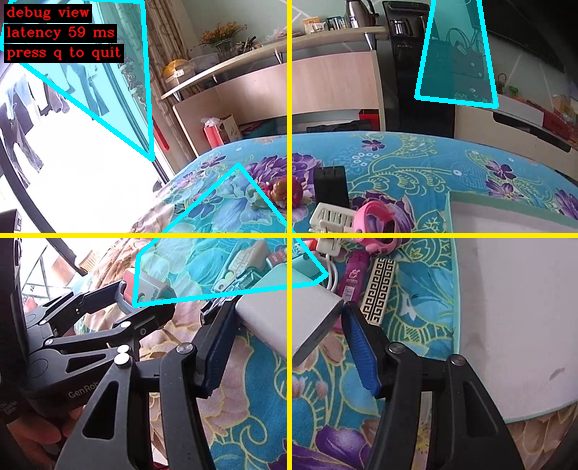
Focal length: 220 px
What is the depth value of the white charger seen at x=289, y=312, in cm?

10.4

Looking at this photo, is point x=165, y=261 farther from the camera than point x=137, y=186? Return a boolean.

false

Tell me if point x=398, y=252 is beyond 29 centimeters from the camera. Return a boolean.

false

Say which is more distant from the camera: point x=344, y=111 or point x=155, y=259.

point x=344, y=111

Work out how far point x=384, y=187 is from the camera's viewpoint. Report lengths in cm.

27.3

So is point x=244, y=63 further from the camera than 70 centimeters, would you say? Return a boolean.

true

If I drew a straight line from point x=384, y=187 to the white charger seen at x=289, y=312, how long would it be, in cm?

24.1

